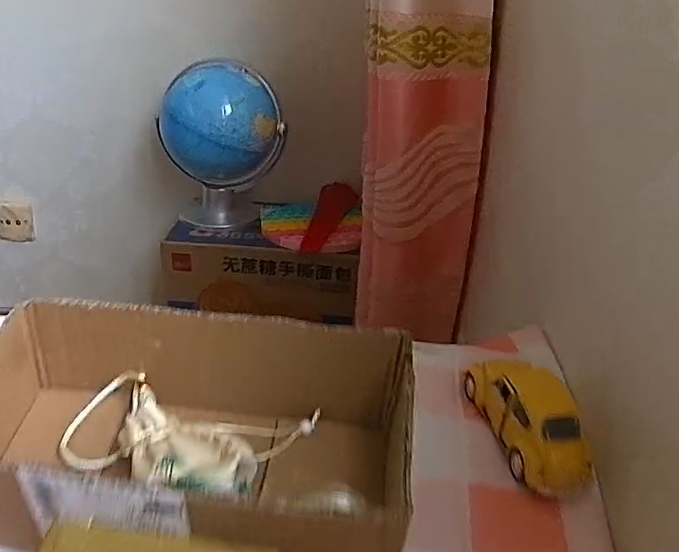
- What distance separates the spot at pixel (41,430) from the camera? Answer in a sentence.
- The spot at pixel (41,430) sits 14.0 inches from the camera.
- What depth does the camera see the spot at pixel (583,476) at? Answer in a sentence.
- The spot at pixel (583,476) is at a depth of 14.0 inches.
- So which is further, the spot at pixel (343,368) or the spot at pixel (102,11)? Answer in a sentence.
- Between the spot at pixel (343,368) and the spot at pixel (102,11), the greater distance from the camera belongs to the spot at pixel (102,11).
